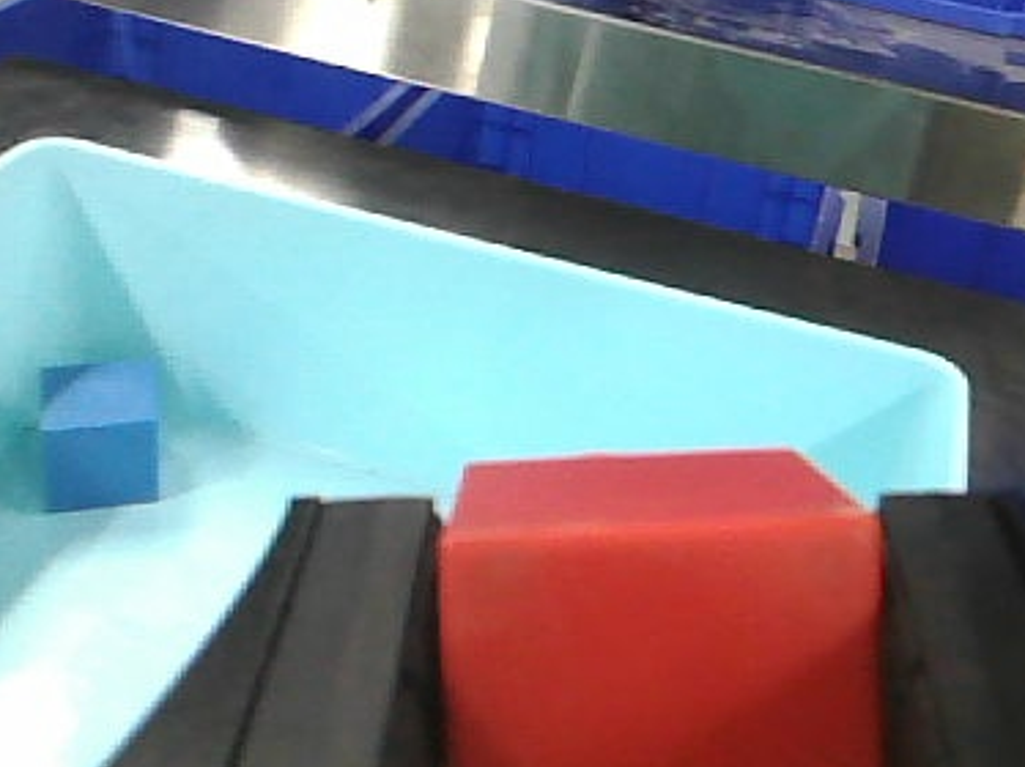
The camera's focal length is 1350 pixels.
Prompt: If someone who confuses left with right were asked to point at the object on the right here, which would they point at, the red cube at 664,617 or the blue cube at 97,406?
Response: The blue cube.

Prompt: Imagine looking back at the camera from the far side of the scene. Would the blue cube at 97,406 be on your left or right compared to the red cube at 664,617?
Response: Right.

Prompt: With only the camera's flash as light, would the red cube at 664,617 receive less flash light than the blue cube at 97,406?
Response: No.

